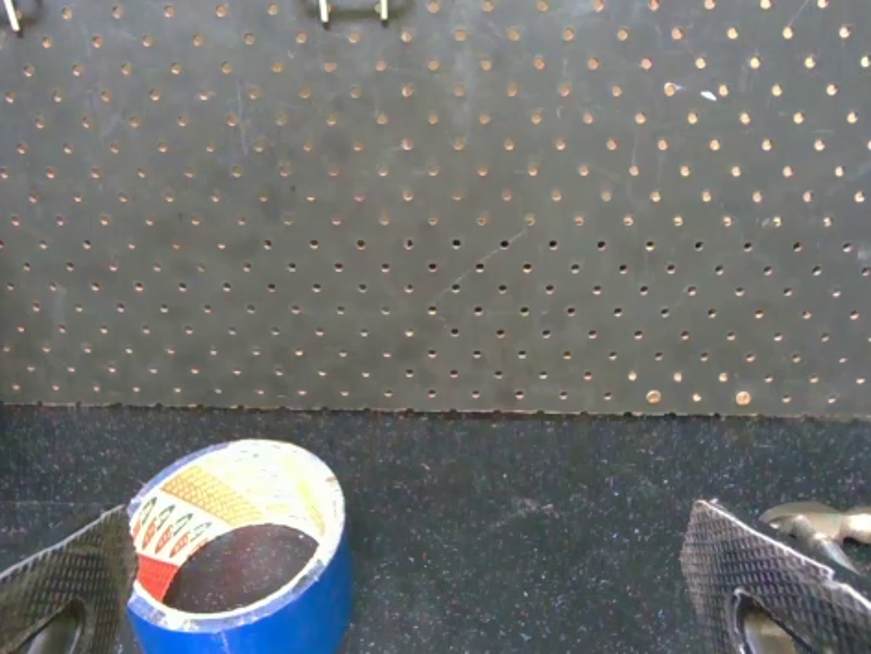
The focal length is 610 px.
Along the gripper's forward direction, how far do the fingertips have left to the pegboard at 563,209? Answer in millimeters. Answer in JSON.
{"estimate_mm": 235}
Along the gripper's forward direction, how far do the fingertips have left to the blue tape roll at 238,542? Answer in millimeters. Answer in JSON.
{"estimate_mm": 127}
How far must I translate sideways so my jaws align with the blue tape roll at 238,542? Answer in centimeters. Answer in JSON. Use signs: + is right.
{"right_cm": -8.3}
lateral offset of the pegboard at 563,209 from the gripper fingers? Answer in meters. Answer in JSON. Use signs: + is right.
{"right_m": 0.075}
